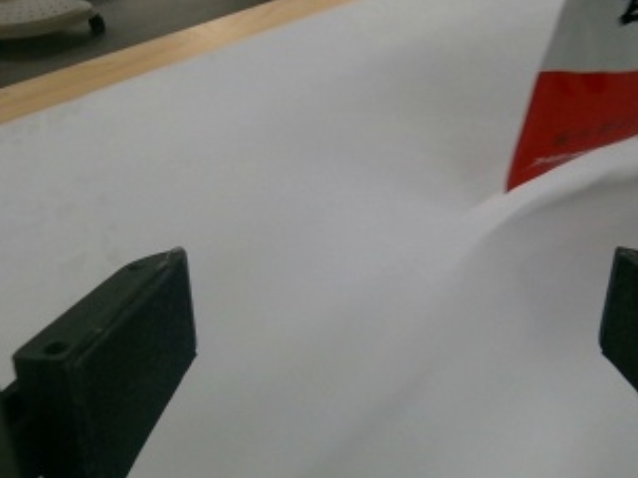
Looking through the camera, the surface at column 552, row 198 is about 26 cm away.
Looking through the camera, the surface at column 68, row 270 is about 24 cm away.
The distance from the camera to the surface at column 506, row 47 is 38 cm.
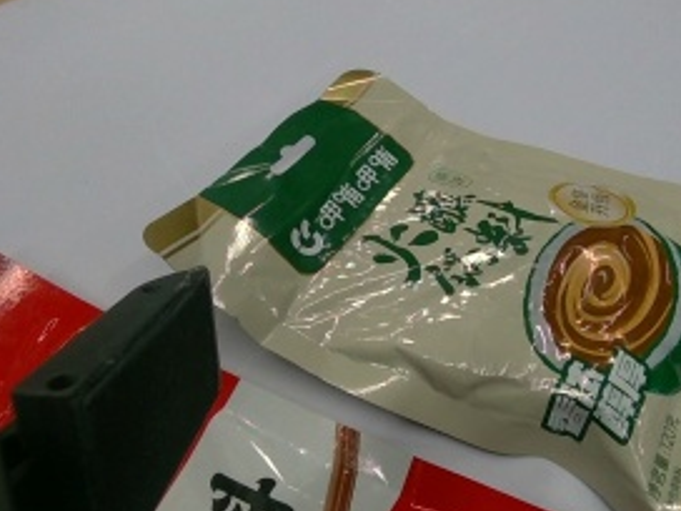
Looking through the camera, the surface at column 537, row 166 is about 20 cm away.
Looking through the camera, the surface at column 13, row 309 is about 18 cm away.
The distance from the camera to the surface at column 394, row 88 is 23 cm.
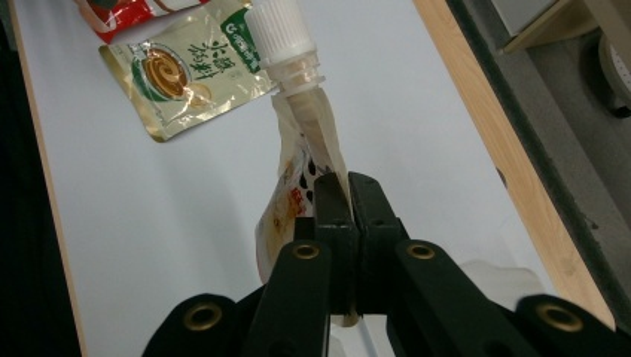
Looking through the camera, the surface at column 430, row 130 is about 43 cm away.
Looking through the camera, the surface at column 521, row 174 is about 47 cm away.
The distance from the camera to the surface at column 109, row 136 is 32 cm.
